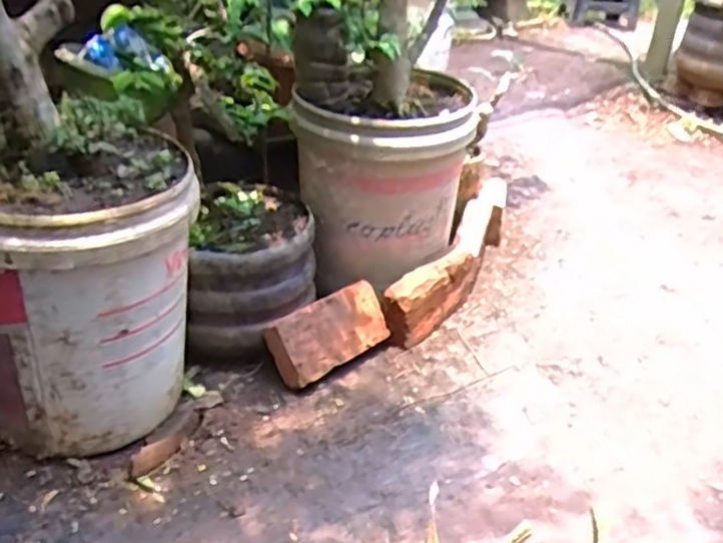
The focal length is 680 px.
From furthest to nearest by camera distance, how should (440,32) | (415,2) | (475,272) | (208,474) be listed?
(440,32), (415,2), (475,272), (208,474)

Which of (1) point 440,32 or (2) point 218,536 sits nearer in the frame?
(2) point 218,536

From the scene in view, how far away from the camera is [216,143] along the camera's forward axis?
1622 mm

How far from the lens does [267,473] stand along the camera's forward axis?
2.995ft

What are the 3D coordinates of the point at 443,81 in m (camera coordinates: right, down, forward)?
(0.147, -0.341, 1.224)

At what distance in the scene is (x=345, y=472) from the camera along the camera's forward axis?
0.92 meters

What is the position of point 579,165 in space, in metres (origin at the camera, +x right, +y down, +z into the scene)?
(0.602, -0.292, 1.884)

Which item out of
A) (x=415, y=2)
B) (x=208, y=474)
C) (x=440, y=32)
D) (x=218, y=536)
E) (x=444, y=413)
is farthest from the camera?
(x=440, y=32)

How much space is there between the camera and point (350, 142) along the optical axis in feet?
3.40

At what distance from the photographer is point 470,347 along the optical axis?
117.3cm

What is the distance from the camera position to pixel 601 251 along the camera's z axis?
4.833 ft

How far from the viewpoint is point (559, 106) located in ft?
7.58

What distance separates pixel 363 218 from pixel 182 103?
1.094 feet

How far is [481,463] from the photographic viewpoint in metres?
0.94

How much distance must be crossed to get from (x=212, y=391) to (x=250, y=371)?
0.239 ft

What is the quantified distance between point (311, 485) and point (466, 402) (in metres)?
0.29

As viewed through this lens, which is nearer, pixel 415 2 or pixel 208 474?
pixel 208 474

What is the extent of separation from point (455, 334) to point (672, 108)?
158.2 centimetres

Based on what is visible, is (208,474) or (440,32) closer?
(208,474)

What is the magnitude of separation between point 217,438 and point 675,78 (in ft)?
6.91

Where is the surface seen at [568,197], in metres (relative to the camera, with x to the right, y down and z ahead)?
(0.518, -0.184, 1.707)

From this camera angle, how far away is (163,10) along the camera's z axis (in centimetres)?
94.5

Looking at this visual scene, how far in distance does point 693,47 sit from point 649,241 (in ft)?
3.61
